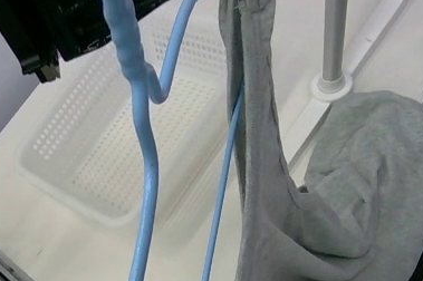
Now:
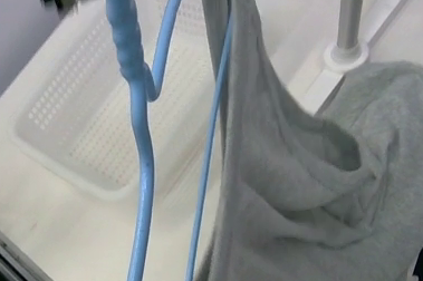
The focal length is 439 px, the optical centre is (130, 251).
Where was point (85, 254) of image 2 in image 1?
[90, 278]
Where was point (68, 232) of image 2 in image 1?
[73, 257]
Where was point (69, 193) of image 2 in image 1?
[73, 219]
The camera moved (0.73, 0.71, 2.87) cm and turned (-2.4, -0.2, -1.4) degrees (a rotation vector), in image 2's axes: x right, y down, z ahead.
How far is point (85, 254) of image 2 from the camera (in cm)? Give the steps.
In image 1: (90, 278)
Lens distortion: small
Without the rotation = (90, 278) rotated by (2.4, 0.2, 1.4) degrees = (91, 259)
Shift in x = 91 - 85 = 6 px, too small to triangulate
Estimated depth ≈ 65.7 cm
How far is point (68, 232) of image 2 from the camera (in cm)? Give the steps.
In image 1: (73, 257)
Lens distortion: small
Without the rotation = (73, 257) rotated by (2.4, 0.2, 1.4) degrees = (75, 237)
Shift in x = 75 - 68 = 7 px, too small to triangulate
Estimated depth ≈ 68.3 cm
